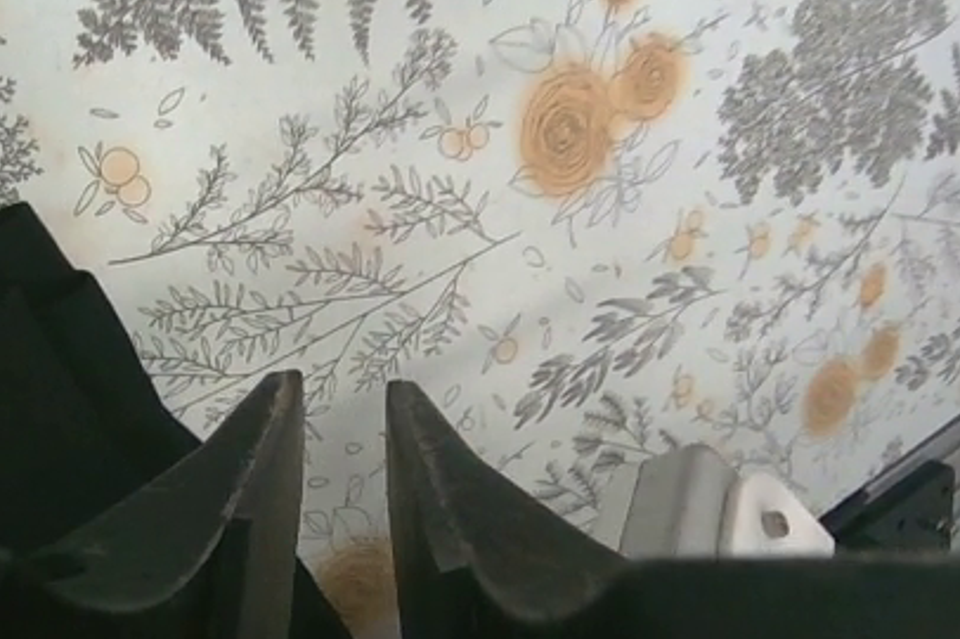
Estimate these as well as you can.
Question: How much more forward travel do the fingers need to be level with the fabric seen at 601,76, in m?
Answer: 0.176 m.

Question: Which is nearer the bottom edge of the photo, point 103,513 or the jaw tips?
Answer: Point 103,513.

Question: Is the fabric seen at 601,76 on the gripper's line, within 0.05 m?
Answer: No.

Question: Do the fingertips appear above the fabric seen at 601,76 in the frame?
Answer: No.

